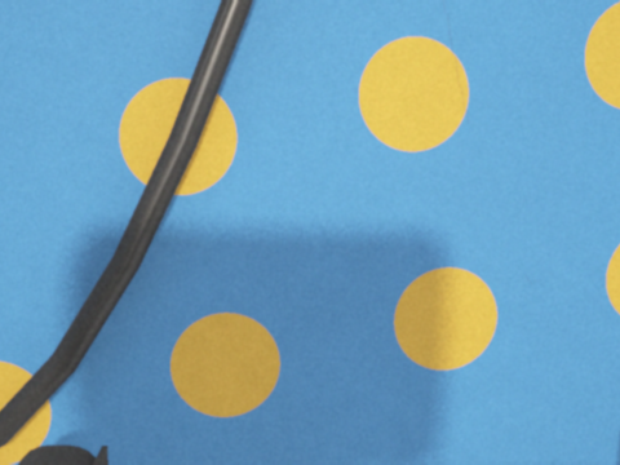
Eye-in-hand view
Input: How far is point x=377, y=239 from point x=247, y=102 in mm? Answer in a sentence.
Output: A straight line from point x=377, y=239 to point x=247, y=102 would be 35 mm long.
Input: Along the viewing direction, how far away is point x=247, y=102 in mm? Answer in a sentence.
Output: The camera's distance to point x=247, y=102 comes out to 117 mm.
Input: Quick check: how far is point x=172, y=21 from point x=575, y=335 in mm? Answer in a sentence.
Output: Point x=172, y=21 and point x=575, y=335 sit about 98 mm from each other.
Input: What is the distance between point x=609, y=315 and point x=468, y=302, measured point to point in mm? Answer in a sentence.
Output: Taking depth into account, point x=609, y=315 and point x=468, y=302 are 30 mm apart.
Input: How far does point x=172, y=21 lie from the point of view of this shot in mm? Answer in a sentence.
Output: The z-distance from the camera to point x=172, y=21 is 113 mm.
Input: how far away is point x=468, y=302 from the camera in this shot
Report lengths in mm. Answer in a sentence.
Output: Point x=468, y=302 has a depth from the camera of 129 mm.
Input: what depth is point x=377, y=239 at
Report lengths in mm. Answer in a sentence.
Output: The depth of point x=377, y=239 is 124 mm.
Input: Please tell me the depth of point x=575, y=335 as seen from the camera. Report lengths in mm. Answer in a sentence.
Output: Point x=575, y=335 has a depth from the camera of 133 mm.
